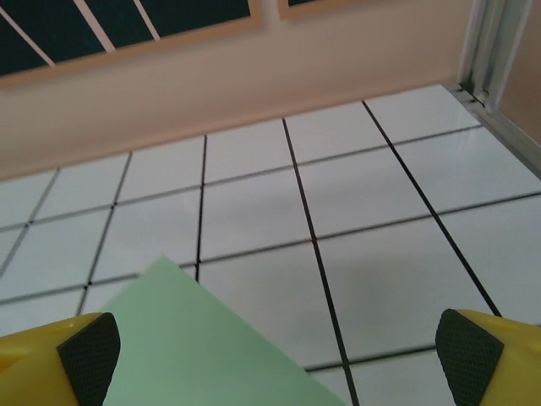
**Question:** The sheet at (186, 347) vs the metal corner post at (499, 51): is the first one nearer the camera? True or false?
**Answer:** True.

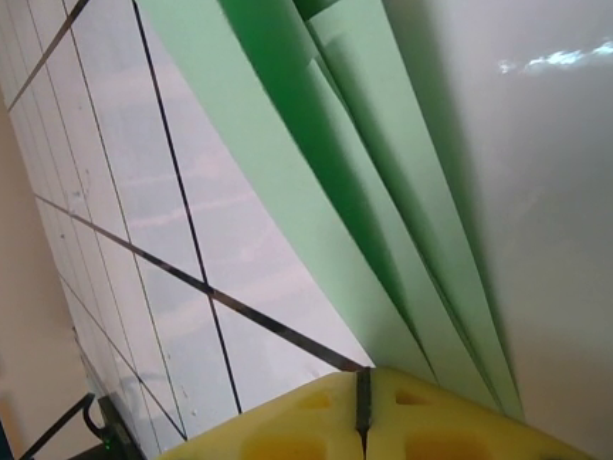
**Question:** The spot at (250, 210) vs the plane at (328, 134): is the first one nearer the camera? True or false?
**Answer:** False.

